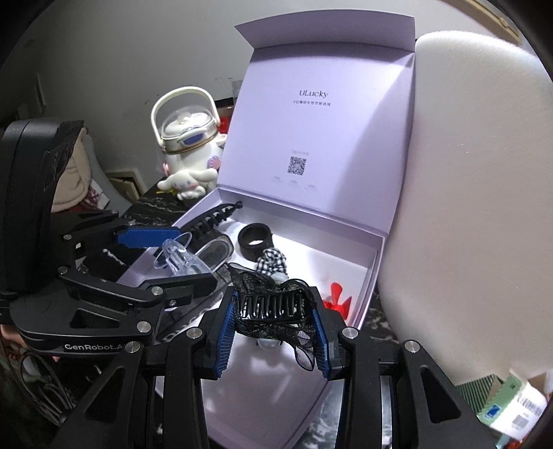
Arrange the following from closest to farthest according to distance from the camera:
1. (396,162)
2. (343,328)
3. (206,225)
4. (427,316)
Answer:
(343,328)
(427,316)
(396,162)
(206,225)

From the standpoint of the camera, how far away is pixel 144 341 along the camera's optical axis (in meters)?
0.077

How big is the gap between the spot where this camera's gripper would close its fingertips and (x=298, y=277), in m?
0.107

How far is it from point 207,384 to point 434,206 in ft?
0.802

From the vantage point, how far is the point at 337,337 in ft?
0.247

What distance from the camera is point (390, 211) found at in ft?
0.598

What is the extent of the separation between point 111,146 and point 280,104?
988 mm

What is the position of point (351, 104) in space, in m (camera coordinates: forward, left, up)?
(0.182, -0.083, 0.138)

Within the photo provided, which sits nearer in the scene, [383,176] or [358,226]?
[383,176]

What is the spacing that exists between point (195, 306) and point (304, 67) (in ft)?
0.987

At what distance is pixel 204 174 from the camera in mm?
254

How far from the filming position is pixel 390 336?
0.570ft

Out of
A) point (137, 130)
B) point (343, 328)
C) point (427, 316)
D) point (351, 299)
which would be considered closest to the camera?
point (343, 328)

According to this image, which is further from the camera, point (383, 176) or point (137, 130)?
point (137, 130)

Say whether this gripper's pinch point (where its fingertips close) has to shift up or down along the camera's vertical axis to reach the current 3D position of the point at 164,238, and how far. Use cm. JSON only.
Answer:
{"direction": "up", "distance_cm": 3.4}

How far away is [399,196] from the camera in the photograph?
0.580 ft

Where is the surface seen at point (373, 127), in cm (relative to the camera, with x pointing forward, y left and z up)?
(17.6, -10.1, 10.8)

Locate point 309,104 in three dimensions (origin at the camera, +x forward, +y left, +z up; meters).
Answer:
(0.203, -0.041, 0.148)

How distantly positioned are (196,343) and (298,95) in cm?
25.4

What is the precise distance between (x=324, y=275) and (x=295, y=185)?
104mm

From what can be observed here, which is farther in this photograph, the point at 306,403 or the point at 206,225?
the point at 206,225

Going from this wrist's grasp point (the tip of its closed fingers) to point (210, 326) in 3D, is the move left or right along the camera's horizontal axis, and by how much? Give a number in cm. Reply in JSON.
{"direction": "left", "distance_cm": 2.8}

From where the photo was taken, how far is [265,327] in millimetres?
101

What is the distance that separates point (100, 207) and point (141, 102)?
0.476m

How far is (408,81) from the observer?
14.5cm

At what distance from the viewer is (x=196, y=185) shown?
26.5cm

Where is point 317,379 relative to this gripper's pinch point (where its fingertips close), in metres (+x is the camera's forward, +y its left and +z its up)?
(0.026, -0.038, -0.091)
